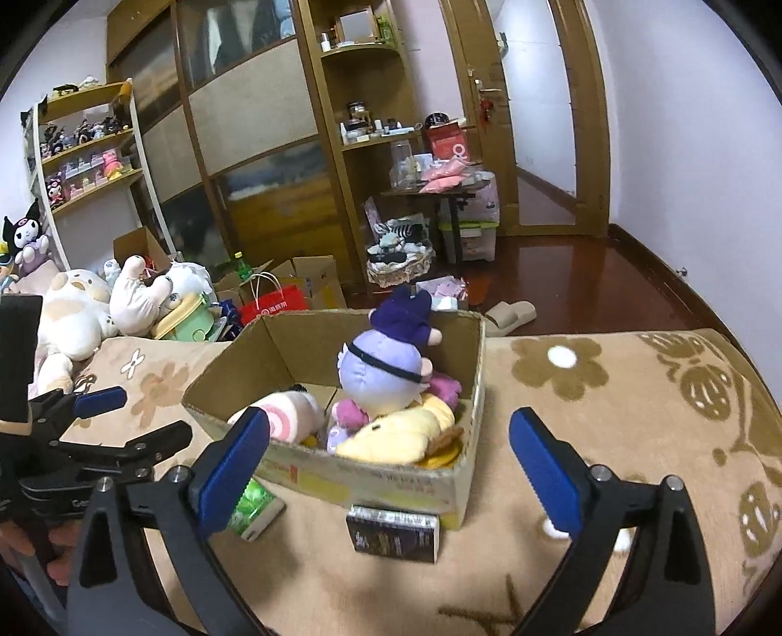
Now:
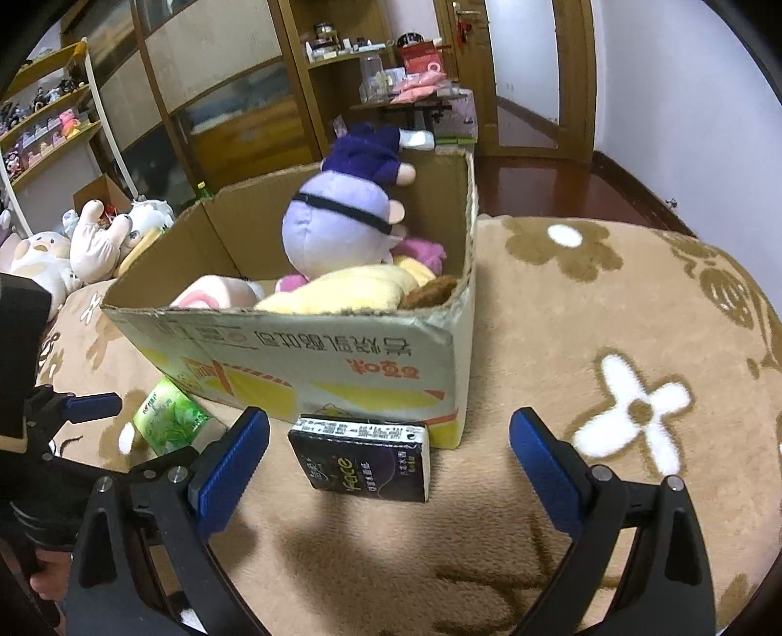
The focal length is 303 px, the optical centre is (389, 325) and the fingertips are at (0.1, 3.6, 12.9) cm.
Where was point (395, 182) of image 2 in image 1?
[426, 343]
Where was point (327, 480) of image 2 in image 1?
[368, 547]
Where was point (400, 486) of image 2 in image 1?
[418, 552]
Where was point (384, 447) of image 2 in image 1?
[410, 530]
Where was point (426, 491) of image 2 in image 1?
[435, 556]
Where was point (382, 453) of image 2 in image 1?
[408, 533]
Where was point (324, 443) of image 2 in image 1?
[371, 525]
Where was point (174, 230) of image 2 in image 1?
[238, 341]
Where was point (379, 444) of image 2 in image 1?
[407, 528]
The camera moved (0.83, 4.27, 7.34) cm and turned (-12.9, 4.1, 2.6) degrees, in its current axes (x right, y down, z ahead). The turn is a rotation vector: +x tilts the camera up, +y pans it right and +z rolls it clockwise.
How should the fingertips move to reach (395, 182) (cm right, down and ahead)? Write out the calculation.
Same point in image 1: (426, 343)
Lens distortion: too large to triangulate
Depth by eye ≈ 15.9 cm
Right of the camera ≈ 0.3 cm
Down from the camera ≈ -8.1 cm
Offset = (right, down, depth) - fingertips = (0.3, -8.1, 15.9) - (0.1, 3.6, 12.9) = (0.2, -11.7, 3.0) cm
Between the fingers? no
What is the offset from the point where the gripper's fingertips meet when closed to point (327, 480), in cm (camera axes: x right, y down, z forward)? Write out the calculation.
Same point in image 1: (368, 547)
Lens distortion: too large to triangulate
Depth by eye ≈ 13.8 cm
Right of the camera ≈ -3.2 cm
Down from the camera ≈ 8.0 cm
Offset = (right, down, depth) - fingertips = (-3.2, 8.0, 13.8) - (0.1, 3.6, 12.9) = (-3.3, 4.4, 0.9) cm
Between the fingers? no
